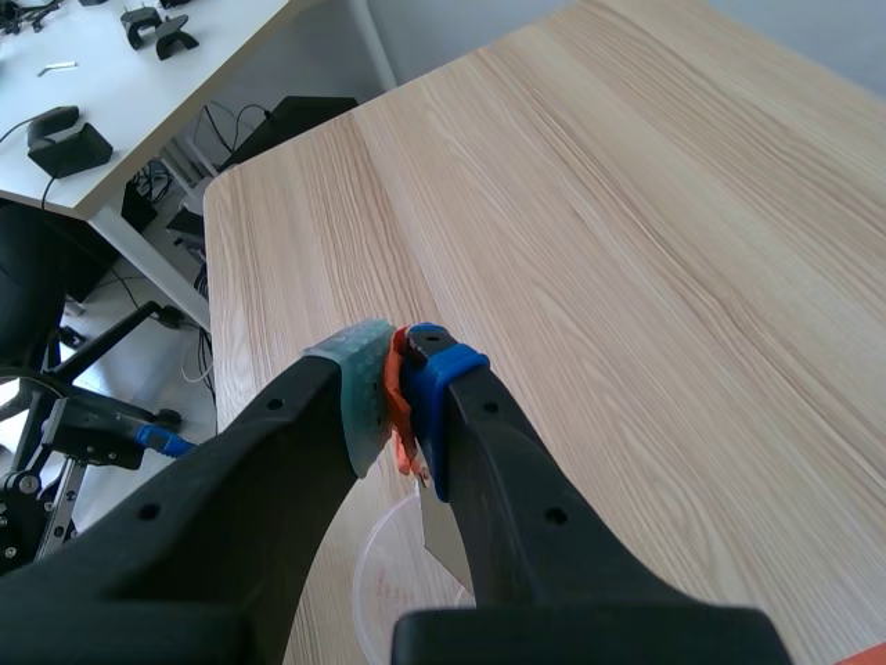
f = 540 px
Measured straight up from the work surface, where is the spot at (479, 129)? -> 0.0 centimetres.
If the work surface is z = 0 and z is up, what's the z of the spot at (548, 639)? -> 29.0 centimetres.
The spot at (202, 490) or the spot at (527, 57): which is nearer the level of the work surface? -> The spot at (527, 57).
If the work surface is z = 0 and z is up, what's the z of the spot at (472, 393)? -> 25.6 centimetres.
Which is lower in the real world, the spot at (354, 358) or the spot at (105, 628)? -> The spot at (354, 358).
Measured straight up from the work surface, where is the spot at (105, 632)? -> 29.9 centimetres.
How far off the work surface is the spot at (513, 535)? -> 27.4 centimetres.
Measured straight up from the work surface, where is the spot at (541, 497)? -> 27.0 centimetres.
